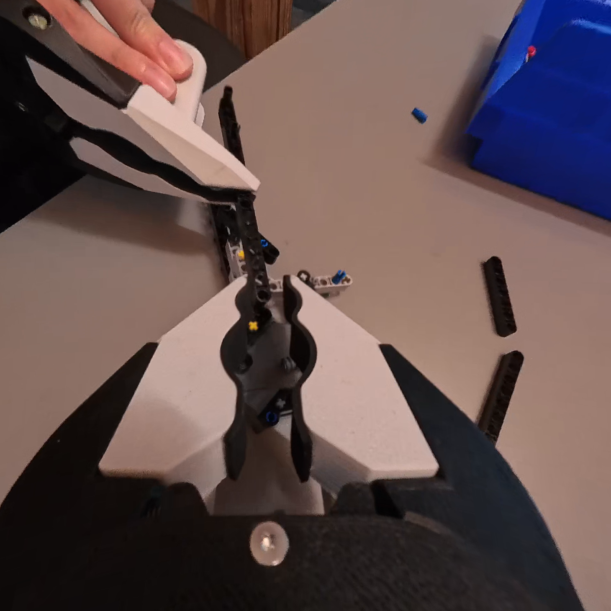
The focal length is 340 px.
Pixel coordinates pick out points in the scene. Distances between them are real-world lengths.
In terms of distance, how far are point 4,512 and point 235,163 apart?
149mm

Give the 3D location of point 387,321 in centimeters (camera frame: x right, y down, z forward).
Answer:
(5.0, 1.0, 21.8)

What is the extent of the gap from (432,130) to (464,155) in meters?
0.04

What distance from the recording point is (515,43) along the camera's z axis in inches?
11.00

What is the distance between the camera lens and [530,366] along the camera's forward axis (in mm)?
217

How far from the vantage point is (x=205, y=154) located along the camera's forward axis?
0.15 meters

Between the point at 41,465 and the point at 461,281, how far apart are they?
240 mm

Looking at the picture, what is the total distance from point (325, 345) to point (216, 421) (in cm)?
3.7

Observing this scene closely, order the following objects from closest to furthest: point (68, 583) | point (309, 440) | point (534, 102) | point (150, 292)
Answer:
point (68, 583) → point (309, 440) → point (150, 292) → point (534, 102)

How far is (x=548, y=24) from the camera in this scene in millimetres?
344

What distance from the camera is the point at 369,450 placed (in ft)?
0.22

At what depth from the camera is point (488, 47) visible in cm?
37.3

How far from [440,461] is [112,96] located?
162 mm

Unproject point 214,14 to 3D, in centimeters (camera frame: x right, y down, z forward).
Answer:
(-20.2, -63.5, 72.2)

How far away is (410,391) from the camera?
0.272 ft

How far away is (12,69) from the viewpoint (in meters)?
0.13

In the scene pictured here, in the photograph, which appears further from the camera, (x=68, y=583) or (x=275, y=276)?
(x=275, y=276)

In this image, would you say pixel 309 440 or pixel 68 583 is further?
pixel 309 440

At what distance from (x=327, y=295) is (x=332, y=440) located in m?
0.15

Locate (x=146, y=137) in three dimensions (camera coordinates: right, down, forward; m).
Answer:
(-0.070, -0.073, 0.141)

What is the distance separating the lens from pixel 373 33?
36.4cm

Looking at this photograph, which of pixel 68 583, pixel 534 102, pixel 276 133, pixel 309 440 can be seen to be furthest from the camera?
pixel 276 133

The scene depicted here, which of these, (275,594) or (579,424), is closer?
(275,594)
